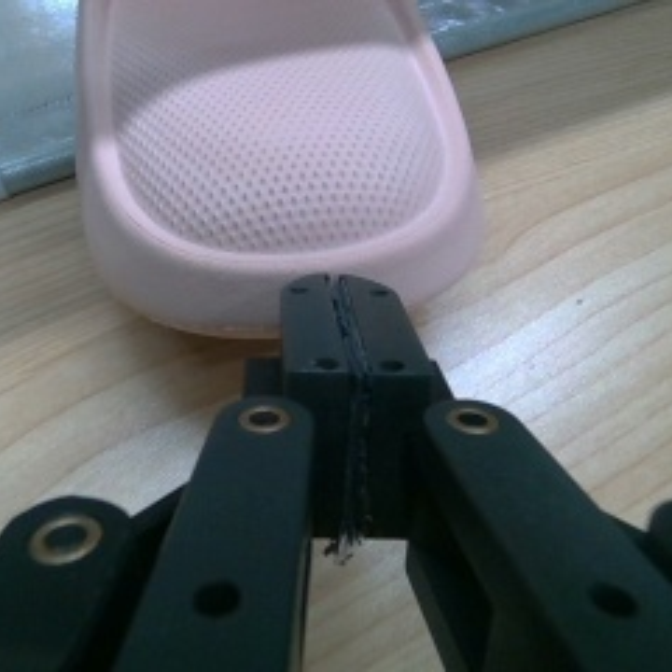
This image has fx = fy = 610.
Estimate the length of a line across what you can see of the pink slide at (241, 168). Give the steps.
True size ~ 7.4 cm
Opposite edges: (79, 168), (471, 168)
Size in pixels = 471 - 79 = 392 px
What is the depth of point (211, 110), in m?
0.11
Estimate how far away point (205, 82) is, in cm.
12.0
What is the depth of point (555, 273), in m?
0.16
